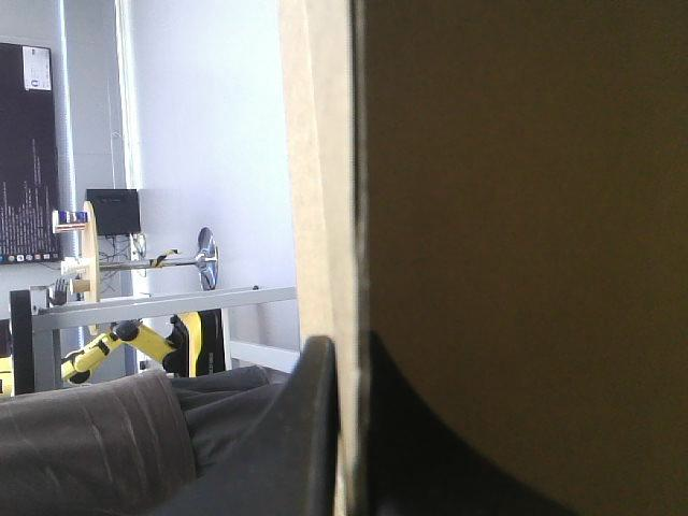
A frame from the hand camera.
* **measured distance the spot at (92,101) to the spot at (118,243) (meters):** 1.05
* **measured distance the spot at (410,463) to the spot at (19,258) (meters):** 4.11
* **measured distance the spot at (412,401) to the spot at (101,144) (meters):** 4.20
